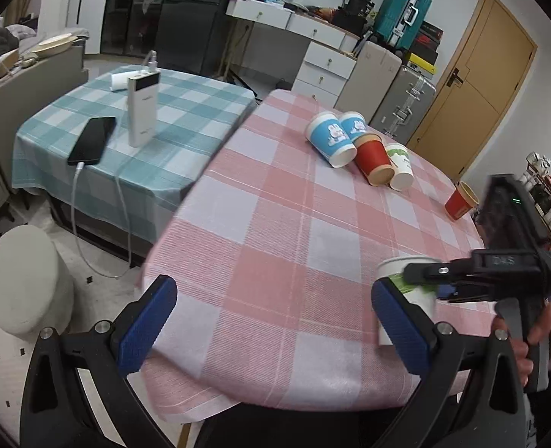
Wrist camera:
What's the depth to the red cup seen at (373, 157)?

39.0 cm

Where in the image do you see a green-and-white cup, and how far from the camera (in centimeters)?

(401, 167), 40.7 cm

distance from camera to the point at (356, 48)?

126.7 cm

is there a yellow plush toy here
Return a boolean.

False

